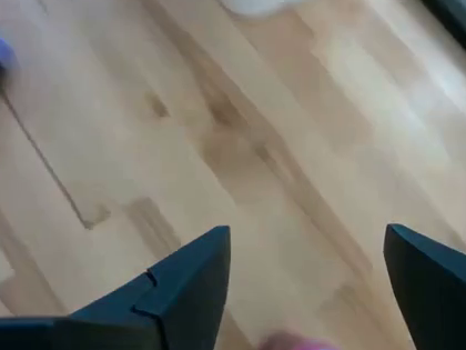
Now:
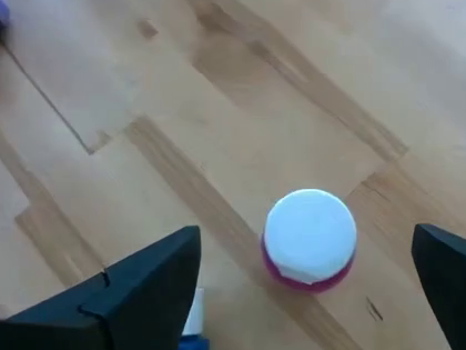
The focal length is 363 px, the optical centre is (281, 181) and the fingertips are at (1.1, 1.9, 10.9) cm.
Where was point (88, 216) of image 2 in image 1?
[78, 295]
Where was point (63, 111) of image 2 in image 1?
[60, 174]
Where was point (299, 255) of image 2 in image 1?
out of view
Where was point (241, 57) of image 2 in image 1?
[245, 156]
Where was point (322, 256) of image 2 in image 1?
out of view
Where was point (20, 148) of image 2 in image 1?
[7, 208]
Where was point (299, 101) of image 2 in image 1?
[291, 209]
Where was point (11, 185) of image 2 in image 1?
out of view
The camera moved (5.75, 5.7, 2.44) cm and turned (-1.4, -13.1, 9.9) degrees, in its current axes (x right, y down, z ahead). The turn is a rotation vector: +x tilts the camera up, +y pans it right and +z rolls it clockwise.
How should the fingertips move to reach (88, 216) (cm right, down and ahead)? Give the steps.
In image 1: (78, 295)
Lens distortion: small
Corrected for the turn = (78, 295) rotated by (1.4, 13.1, -9.9) degrees = (196, 299)
Shift in x = 196 - 88 = 108 px
Pixels from centre = 196 - 281 = -85 px
Depth = (focal length * move right - pixels from centre * move ahead) / shift = (363 * 5.75 - (-85) * 2.44) / 108 = (2087.25 - (-207.4)) / 108 = 2294.65 / 108 = 21.2 cm
Right of the camera: about -11.4 cm
Down from the camera: about 2.0 cm
Offset = (right, down, depth) - fingertips = (-11.4, 2.0, 21.2) - (1.1, 1.9, 10.9) = (-12.5, 0.1, 10.3) cm
Would closing now pinch that exact spot? no
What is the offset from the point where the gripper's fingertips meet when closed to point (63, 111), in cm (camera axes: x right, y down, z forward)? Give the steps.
In image 1: (60, 174)
Lens distortion: small
Corrected for the turn = (60, 174) rotated by (1.4, 13.1, -9.9) degrees = (162, 194)
Shift in x = 162 - 63 = 99 px
Pixels from centre = 162 - 281 = -119 px
Depth = (focal length * move right - pixels from centre * move ahead) / shift = (363 * 5.75 - (-119) * 2.44) / 99 = (2087.25 - (-290.36)) / 99 = 2377.61 / 99 = 24.0 cm
Right of the camera: about -14.6 cm
Down from the camera: about -4.7 cm
Offset = (right, down, depth) - fingertips = (-14.6, -4.7, 24.0) - (1.1, 1.9, 10.9) = (-15.7, -6.6, 13.1) cm
Would closing now pinch that exact spot? no
